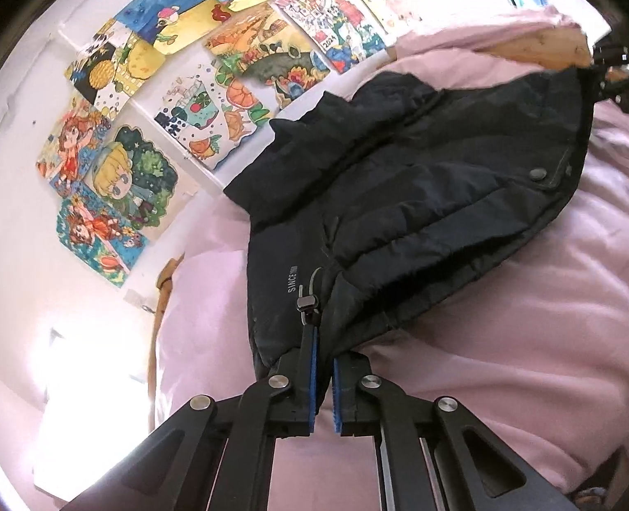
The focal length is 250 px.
Tell me the distance between pixel (306, 374) and the pink duvet @ (524, 338). Measure in centimetres.
Answer: About 13.2cm
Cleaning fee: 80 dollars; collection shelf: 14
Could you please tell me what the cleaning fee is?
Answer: The cleaning fee is 80 dollars.
Between the pink duvet @ (524, 338) and pixel (253, 204), which is nearer the lens?
Answer: The pink duvet @ (524, 338)
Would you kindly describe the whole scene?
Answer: A black padded garment lies over pink bedding, with the dark jaws of a gripper at its lower edge. Colourful illustrated cards featuring fruit and cartoon characters decorate the white wall, and a bright area glows at the lower left.
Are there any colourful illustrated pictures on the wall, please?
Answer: Yes, several colourful illustrated pictures are on the wall.
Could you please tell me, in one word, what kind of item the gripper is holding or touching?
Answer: Clothing
What's the camera depth reading for pixel (334, 203)? Measure in centimetres.
Answer: About 35.8cm
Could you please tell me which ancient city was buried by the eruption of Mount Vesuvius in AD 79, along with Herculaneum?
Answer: Pompeii
